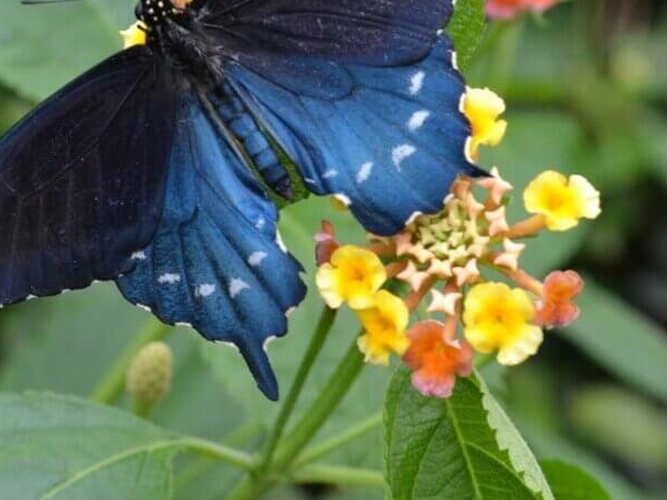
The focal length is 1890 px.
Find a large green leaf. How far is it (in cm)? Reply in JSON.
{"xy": [28, 454], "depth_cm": 21.3}
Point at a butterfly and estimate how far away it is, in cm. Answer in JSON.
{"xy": [249, 104], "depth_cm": 22.4}
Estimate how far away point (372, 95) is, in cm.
21.4
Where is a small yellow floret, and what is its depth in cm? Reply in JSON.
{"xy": [501, 322], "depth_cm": 20.2}
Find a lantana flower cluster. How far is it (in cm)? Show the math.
Location: (459, 272)
Endpoints: (362, 351), (581, 177)
Apparent size = sqrt((581 - 362)^2 + (351 - 177)^2) = 280 px
Physical size ≈ 3.0 cm
Depth = focal length * physical size / apparent size = 1890 * 3.0 / 280 = 20.2 cm
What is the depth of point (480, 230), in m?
0.21
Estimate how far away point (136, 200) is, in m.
0.22
